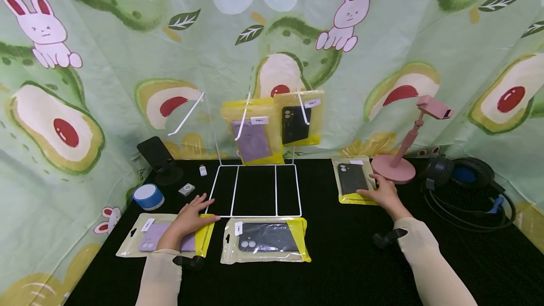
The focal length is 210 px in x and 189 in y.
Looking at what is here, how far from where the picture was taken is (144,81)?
48.6cm

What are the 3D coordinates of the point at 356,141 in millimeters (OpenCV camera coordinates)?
(262, -39, 646)

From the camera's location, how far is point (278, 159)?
0.550 m

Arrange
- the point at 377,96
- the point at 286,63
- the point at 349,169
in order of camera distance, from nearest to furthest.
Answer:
the point at 286,63 → the point at 377,96 → the point at 349,169

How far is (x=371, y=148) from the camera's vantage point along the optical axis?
66.5 cm

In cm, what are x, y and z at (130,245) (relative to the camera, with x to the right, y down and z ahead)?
(-33.2, 24.3, 49.5)

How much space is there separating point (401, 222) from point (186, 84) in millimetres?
603

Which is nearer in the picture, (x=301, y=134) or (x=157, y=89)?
(x=157, y=89)

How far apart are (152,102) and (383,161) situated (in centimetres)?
69.6

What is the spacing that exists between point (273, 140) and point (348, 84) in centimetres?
23.7

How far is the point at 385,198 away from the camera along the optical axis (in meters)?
0.503

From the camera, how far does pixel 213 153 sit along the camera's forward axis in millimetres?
680

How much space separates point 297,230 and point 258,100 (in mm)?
353

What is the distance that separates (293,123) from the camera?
29.56 inches

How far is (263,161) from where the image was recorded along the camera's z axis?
56.6 cm

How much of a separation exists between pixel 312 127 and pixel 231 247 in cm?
38.9

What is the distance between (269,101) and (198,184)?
14.43 inches

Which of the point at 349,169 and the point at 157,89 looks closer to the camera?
the point at 157,89

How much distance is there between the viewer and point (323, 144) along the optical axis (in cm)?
62.3

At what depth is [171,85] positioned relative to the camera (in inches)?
19.59

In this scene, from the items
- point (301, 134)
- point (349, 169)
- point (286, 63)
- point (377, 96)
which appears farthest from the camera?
point (301, 134)

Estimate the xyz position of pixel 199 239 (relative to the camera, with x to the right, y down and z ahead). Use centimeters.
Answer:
(-17.0, 22.8, 49.6)
